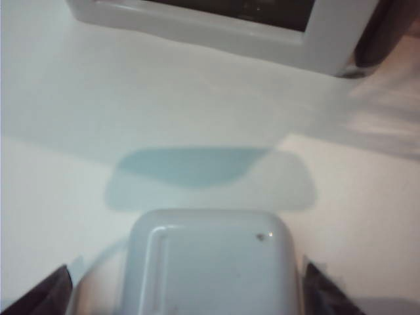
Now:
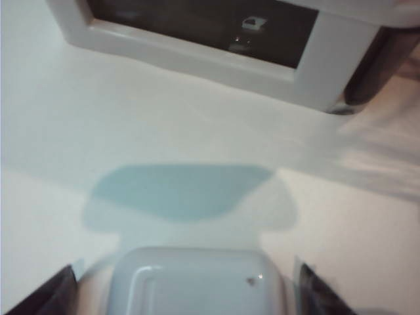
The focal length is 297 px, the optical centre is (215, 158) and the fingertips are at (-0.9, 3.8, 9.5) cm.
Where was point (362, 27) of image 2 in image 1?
out of view
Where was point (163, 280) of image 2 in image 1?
[177, 238]
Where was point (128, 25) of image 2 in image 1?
out of view
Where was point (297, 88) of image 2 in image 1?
[306, 52]
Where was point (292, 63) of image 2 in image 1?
[300, 27]
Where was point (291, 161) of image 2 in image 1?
[302, 127]
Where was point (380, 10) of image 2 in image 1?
out of view
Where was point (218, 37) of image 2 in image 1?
[227, 5]
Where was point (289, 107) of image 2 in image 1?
[298, 74]
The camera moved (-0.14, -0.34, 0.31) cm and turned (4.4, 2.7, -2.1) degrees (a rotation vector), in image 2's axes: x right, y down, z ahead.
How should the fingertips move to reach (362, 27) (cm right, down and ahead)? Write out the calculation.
In image 1: out of view, so can't triangulate
Estimated depth ~ 9.8 cm
Right of the camera = (x - centre x) * depth / focal length = (362 - 215) * 9.8 / 297 = 4.9 cm
Down from the camera = (y - centre y) * depth / focal length = (27 - 158) * 9.8 / 297 = -4.3 cm
Offset = (right, down, depth) - fingertips = (4.9, -4.3, 9.8) - (-0.9, 3.8, 9.5) = (5.8, -8.1, 0.3) cm
Between the fingers? no
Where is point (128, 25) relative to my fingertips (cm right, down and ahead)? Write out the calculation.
In image 1: out of view, so can't triangulate
Estimated depth ~ 13.9 cm
Right of the camera = (x - centre x) * depth / focal length = (128 - 215) * 13.9 / 297 = -4.1 cm
Down from the camera = (y - centre y) * depth / focal length = (25 - 158) * 13.9 / 297 = -6.2 cm
Offset = (right, down, depth) - fingertips = (-4.1, -6.2, 13.9) - (-0.9, 3.8, 9.5) = (-3.2, -10.0, 4.4) cm
Between the fingers? no
